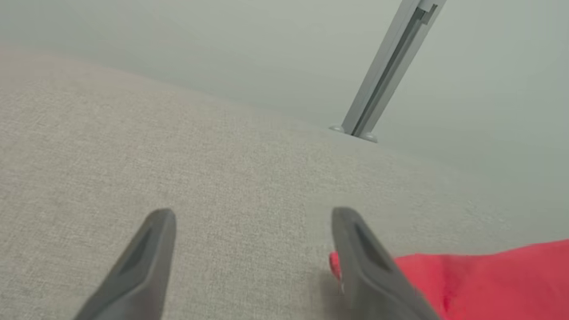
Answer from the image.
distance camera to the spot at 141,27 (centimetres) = 69.3
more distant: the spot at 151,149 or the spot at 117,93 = spot at 117,93
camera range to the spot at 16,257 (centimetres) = 19.7
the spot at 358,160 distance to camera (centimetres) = 42.2
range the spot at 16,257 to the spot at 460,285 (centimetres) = 26.6
